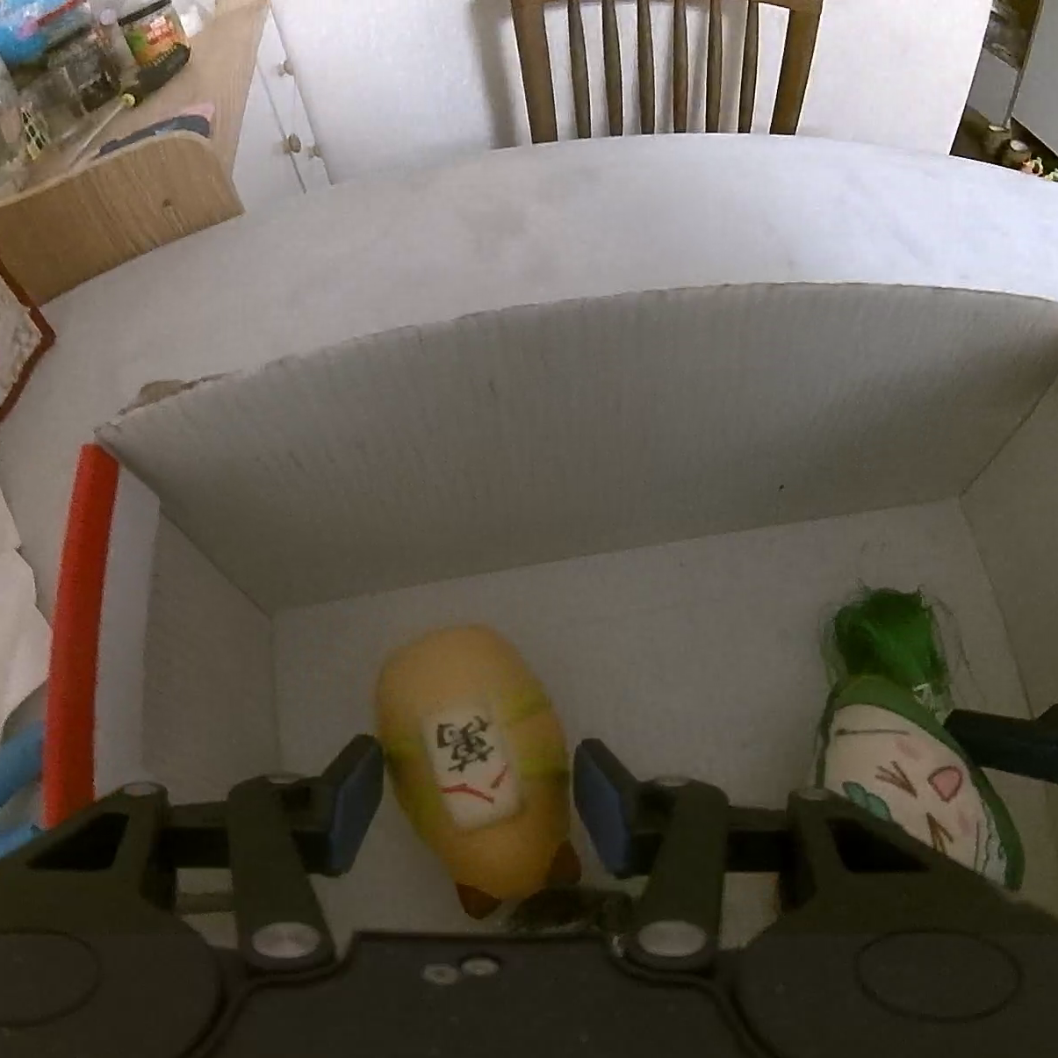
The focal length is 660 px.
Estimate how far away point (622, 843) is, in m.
0.097
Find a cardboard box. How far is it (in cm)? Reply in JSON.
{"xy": [650, 485], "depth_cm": 17.7}
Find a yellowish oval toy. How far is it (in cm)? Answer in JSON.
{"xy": [469, 727], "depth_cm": 14.8}
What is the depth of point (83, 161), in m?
0.356
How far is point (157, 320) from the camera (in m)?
0.293
